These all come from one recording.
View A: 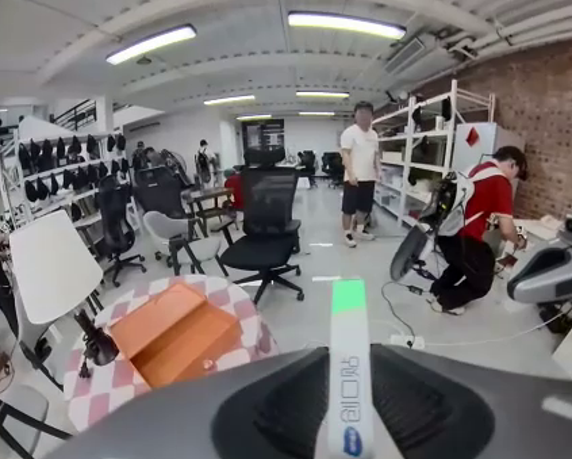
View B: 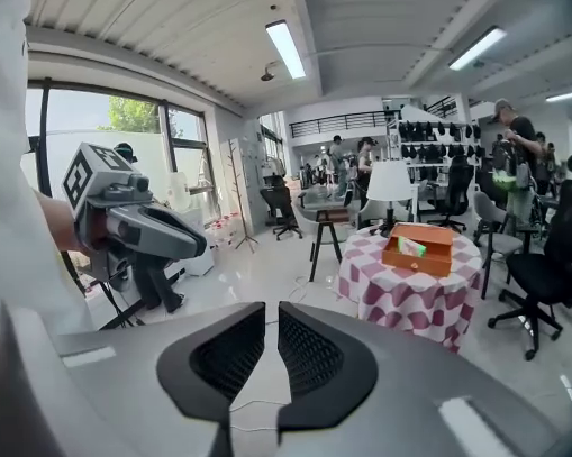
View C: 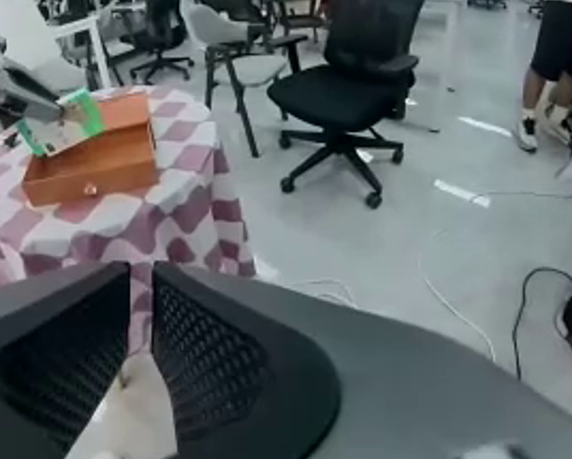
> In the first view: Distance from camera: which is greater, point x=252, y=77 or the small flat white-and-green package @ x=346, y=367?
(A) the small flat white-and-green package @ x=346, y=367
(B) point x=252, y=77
(B) point x=252, y=77
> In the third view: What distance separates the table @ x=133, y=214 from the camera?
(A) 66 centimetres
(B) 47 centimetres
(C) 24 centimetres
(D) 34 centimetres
(B) 47 centimetres
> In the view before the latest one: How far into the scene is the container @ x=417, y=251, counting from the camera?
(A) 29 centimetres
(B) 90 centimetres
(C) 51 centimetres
(C) 51 centimetres
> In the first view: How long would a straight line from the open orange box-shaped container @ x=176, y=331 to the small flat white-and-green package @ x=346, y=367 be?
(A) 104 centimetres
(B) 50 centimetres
(B) 50 centimetres
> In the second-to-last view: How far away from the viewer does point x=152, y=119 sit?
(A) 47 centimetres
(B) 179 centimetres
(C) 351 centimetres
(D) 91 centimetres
(B) 179 centimetres
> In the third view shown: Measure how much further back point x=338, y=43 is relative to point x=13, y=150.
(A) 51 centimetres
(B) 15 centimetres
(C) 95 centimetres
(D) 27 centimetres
(C) 95 centimetres
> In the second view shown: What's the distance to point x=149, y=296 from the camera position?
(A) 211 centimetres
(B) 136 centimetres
(B) 136 centimetres
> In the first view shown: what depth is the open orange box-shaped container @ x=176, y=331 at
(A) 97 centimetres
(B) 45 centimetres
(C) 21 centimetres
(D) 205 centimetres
(B) 45 centimetres
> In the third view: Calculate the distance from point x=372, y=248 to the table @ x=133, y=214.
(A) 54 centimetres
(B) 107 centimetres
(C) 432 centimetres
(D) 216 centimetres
(B) 107 centimetres
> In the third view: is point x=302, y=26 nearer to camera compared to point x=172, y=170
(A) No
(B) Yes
(A) No
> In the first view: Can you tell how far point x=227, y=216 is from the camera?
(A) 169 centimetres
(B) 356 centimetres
(B) 356 centimetres
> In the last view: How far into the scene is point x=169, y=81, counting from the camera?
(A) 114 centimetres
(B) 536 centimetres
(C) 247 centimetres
(C) 247 centimetres
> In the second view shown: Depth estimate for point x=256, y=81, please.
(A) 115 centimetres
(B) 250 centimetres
(B) 250 centimetres
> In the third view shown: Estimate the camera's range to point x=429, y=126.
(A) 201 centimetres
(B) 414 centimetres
(A) 201 centimetres
